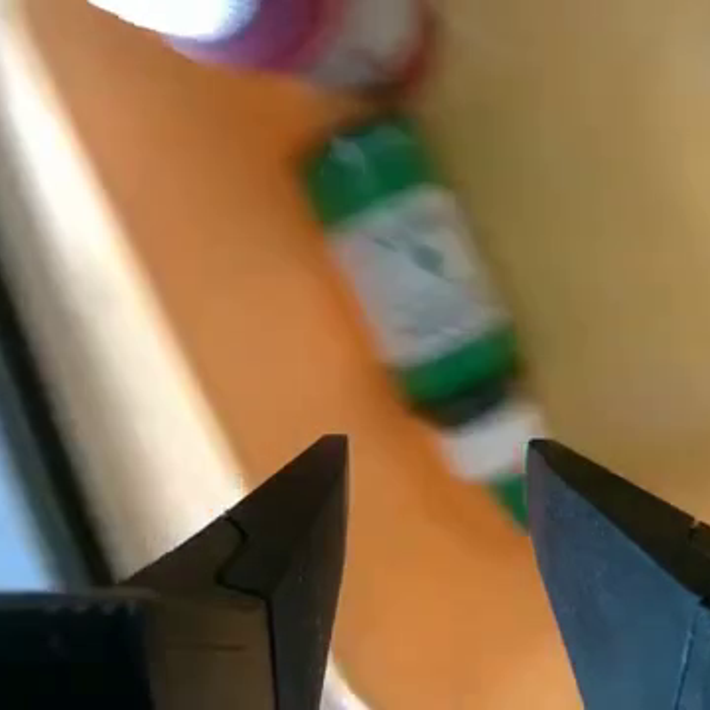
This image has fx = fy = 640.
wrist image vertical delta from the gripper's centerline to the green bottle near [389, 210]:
3.6 cm up.
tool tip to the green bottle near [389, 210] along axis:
7.0 cm.
